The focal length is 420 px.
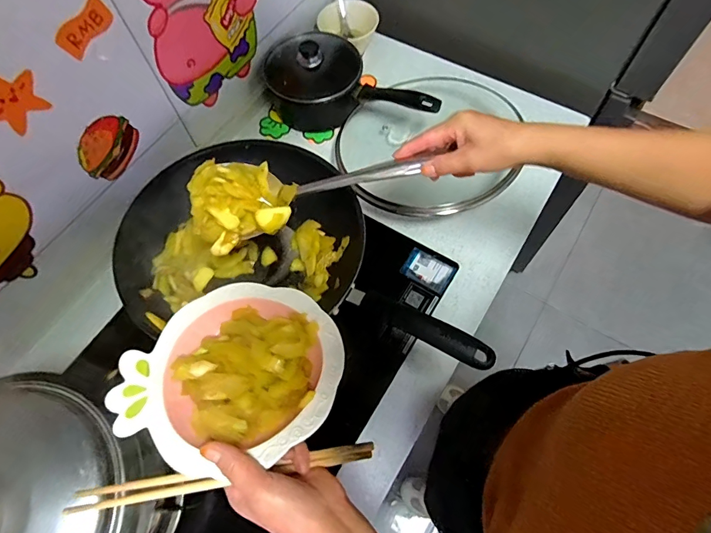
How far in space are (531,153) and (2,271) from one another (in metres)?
0.72

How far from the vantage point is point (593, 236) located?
5.123ft

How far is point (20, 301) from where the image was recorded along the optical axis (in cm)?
63.3

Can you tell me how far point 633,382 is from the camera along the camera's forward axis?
1.133ft

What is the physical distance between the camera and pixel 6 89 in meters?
0.49

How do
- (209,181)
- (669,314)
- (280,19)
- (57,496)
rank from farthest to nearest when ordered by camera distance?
1. (669,314)
2. (280,19)
3. (209,181)
4. (57,496)

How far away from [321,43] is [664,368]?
0.77 m

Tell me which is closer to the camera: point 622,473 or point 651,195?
point 622,473

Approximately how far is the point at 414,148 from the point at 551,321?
50.62 inches

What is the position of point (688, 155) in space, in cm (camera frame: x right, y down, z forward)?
(29.7, -9.9, 37.4)

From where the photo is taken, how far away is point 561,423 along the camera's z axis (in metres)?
0.36

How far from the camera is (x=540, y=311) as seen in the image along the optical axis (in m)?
1.53

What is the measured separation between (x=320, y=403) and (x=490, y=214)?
0.51 m

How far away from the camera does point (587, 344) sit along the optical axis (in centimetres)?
149.8

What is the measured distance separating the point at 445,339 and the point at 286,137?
1.814 ft

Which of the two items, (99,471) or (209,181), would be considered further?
(209,181)

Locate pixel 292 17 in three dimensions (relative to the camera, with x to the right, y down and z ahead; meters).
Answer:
(-0.138, -0.543, 0.916)

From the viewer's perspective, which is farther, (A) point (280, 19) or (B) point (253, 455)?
(A) point (280, 19)

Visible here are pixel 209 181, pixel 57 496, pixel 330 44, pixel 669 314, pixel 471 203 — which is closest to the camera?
pixel 57 496

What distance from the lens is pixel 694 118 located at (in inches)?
82.55

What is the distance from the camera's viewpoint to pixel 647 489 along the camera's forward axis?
0.30 m

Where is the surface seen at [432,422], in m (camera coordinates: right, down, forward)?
(0.239, 0.481, 1.294)

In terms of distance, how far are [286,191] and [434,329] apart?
0.25 metres
